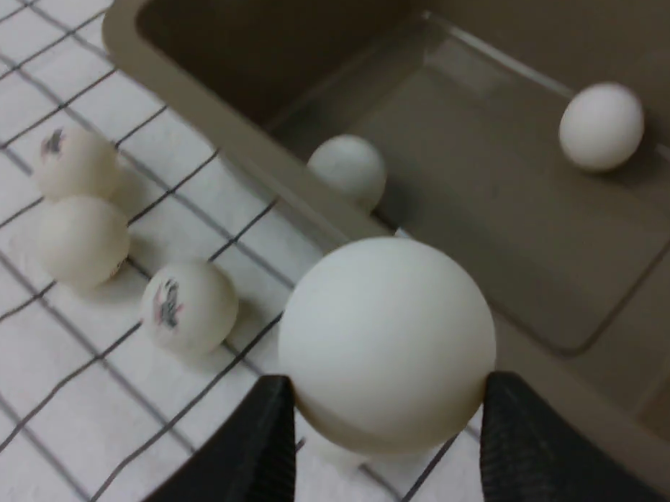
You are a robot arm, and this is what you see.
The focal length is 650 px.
Q: Can I get the width of the table tennis ball at (385, 334)?
A. 38 mm B. 20 mm
A: A
